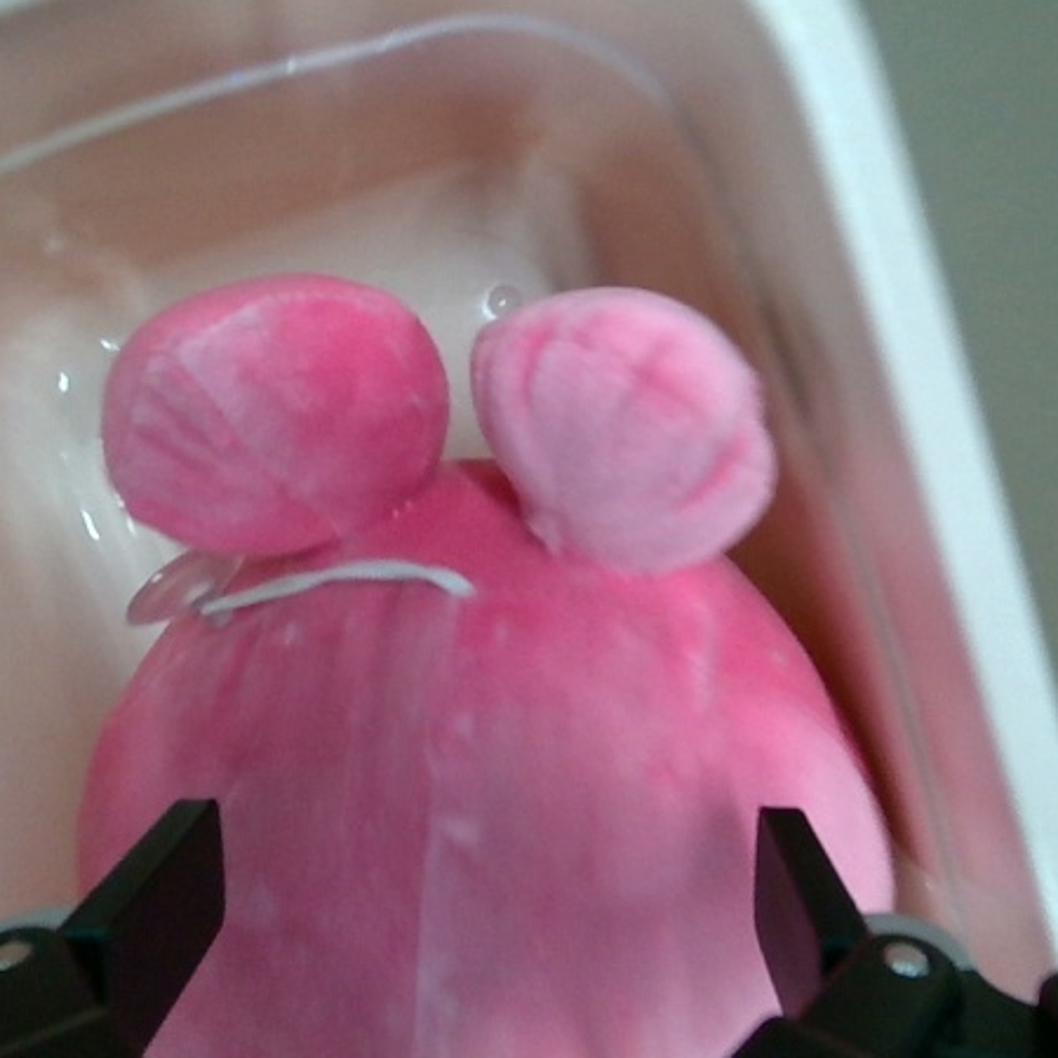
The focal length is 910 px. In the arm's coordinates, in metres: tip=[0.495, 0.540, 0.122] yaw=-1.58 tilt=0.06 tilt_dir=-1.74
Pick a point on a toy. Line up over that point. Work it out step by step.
Toy: pixel (487, 706)
Where the gripper would land: (498, 828)
Gap right in the image ≈ -0.001 m
Gap up in the image ≈ 0.021 m
Image right, in the arm's axes = (cos(yaw), sin(yaw)) = (cos(-1.58), sin(-1.58)) = (-0.009, -1.000)
Image up, in the arm's axes = (-sin(yaw), cos(yaw)) = (1.000, -0.009)
Move = gap right * image right + gap up * image up = -0.001 * (-0.009, -1.000) + 0.021 * (1.000, -0.009) = (0.021, 0.001) m
Goal = tip + move = (0.495, 0.540) + (0.021, 0.001) = (0.516, 0.541) m
Length of the move = sqrt(0.021^2 + 0.001^2) = 0.021 m
Lined up before moving (within 0.02 m)? 0.021 >= 0.02, so no
